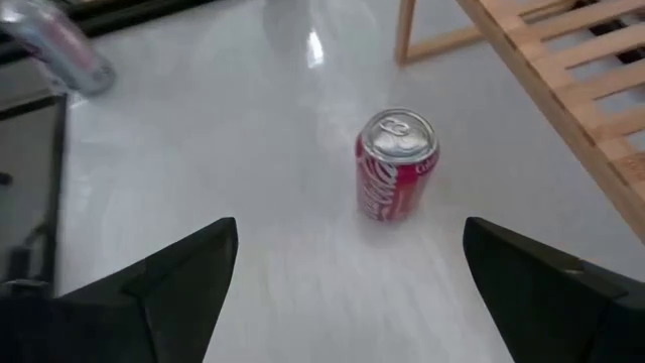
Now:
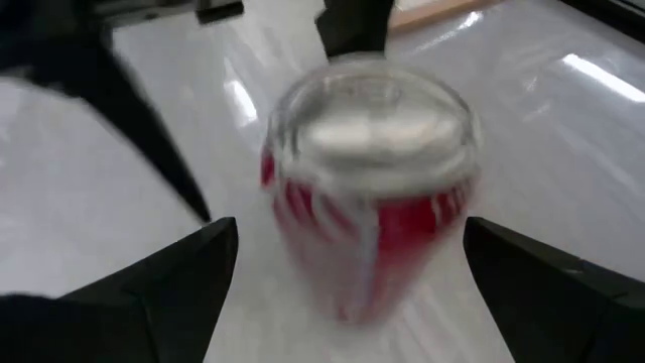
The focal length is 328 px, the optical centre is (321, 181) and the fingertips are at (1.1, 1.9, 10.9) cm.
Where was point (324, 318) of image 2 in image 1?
[369, 217]
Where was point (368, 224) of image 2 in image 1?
[394, 173]
